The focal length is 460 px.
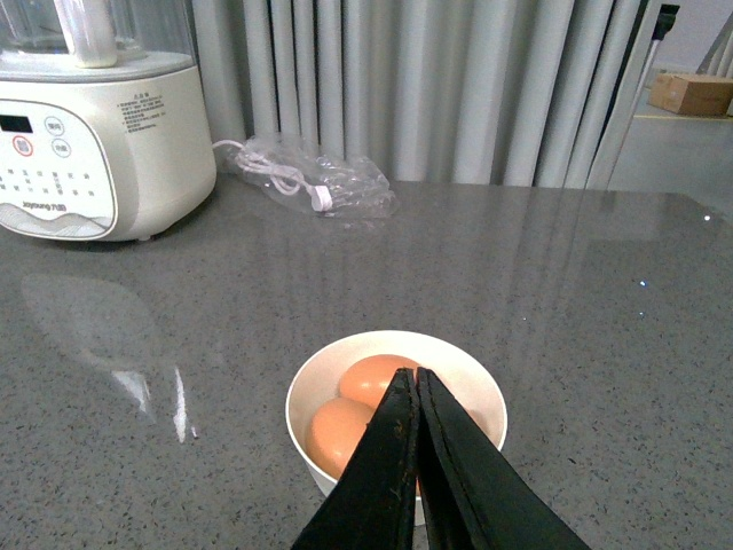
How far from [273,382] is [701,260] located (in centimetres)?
47.5

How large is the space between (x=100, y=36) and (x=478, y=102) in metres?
0.457

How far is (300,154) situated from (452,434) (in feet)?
1.971

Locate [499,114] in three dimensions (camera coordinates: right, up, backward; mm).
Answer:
(190, 240, -652)

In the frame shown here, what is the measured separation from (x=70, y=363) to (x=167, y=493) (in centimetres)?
15.0

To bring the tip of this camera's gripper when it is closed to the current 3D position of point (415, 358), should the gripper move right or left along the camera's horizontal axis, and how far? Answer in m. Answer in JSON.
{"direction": "right", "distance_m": 0.023}

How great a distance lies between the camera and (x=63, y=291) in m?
0.416

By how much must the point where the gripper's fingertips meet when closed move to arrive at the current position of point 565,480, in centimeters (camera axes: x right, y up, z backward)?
(10.7, -9.3, -16.2)

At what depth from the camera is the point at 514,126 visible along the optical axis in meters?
0.663

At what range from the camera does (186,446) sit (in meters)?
0.277

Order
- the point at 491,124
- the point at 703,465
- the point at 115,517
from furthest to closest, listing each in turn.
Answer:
1. the point at 491,124
2. the point at 703,465
3. the point at 115,517

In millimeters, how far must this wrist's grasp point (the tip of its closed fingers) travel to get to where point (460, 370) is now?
188

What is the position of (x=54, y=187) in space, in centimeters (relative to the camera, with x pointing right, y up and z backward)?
(-29.5, 8.8, -42.5)

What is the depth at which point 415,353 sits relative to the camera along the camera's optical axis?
293mm

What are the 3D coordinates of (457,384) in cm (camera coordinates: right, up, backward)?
(5.5, -6.3, -28.0)

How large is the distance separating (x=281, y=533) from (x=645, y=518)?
19.5 centimetres

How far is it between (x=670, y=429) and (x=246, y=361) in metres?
0.295

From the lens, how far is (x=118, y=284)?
429 mm

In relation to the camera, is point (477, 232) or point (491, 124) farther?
point (491, 124)

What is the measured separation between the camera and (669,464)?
10.74 inches

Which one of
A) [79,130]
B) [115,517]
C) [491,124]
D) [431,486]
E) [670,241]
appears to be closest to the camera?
[431,486]

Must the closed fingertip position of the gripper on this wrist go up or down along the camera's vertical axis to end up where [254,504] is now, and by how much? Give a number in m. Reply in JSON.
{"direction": "down", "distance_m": 0.099}

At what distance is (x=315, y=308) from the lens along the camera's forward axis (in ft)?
1.323

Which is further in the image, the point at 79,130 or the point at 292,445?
the point at 79,130

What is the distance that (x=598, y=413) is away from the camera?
307 mm

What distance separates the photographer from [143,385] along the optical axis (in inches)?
12.57

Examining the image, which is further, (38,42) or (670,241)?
(670,241)
